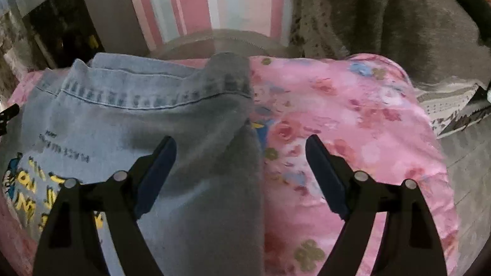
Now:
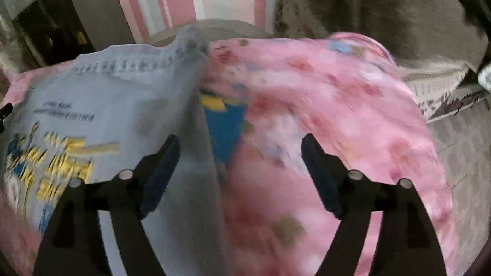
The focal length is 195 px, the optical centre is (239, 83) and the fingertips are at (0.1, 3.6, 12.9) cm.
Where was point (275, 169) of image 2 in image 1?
[298, 196]
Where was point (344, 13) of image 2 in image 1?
[366, 34]
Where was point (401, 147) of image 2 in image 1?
[417, 173]
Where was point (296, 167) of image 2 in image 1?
[320, 194]
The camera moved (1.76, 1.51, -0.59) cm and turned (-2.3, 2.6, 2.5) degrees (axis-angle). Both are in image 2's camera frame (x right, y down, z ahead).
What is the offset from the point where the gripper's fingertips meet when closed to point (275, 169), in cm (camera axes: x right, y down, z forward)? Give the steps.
In image 1: (298, 196)
Lens distortion: too large to triangulate
Depth by eye: about 15.3 cm
Right of the camera: about 3.1 cm
Down from the camera: about 7.4 cm
Offset = (right, down, depth) - fingertips = (3.1, 7.4, 15.3) - (0.1, 3.6, 12.9) = (3.0, 3.8, 2.4) cm
Is that point where the fingertips would close? no
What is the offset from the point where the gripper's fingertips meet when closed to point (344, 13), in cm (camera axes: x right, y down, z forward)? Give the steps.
In image 1: (366, 34)
Lens distortion: too large to triangulate
Depth by eye: about 27.0 cm
Right of the camera: about 17.2 cm
Down from the camera: about -11.4 cm
Offset = (right, down, depth) - fingertips = (17.2, -11.4, 27.0) - (0.1, 3.6, 12.9) = (17.1, -15.0, 14.1) cm
Is that point where the fingertips would close? no
